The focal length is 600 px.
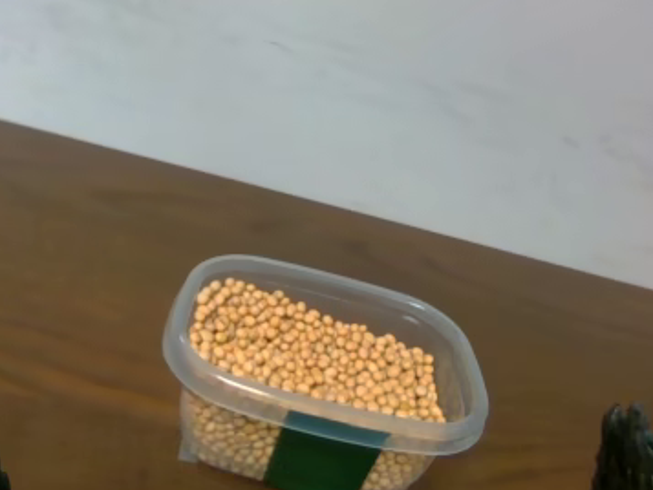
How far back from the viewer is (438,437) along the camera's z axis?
0.256 metres

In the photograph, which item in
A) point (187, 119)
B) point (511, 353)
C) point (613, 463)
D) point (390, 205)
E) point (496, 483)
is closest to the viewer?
point (613, 463)

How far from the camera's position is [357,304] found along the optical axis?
34.7 cm

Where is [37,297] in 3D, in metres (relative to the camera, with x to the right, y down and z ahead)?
(-0.185, 0.033, 0.367)

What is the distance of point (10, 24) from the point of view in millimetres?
539

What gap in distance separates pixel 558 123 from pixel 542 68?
59 mm

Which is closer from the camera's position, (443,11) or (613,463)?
(613,463)

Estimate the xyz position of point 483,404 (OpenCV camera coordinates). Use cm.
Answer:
(7.3, 7.5, 27.8)

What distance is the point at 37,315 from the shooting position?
1.158ft

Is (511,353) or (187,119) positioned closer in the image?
(511,353)

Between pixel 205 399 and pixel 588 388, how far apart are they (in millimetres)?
343

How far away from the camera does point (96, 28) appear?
1.792ft

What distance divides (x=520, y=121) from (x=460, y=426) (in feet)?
1.382

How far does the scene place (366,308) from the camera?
0.348 m

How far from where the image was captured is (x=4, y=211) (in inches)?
17.50

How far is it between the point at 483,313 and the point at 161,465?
0.331 m

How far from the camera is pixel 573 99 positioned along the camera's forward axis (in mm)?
601

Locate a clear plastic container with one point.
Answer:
[322,383]
